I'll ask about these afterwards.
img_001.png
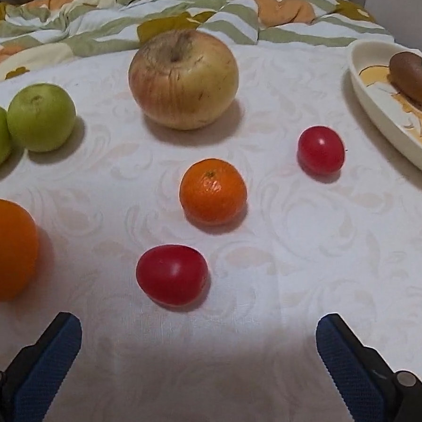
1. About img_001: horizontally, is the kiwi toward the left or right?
Right
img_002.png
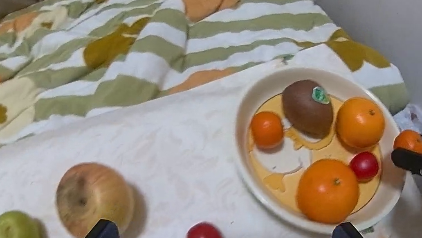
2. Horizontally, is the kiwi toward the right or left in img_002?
Right
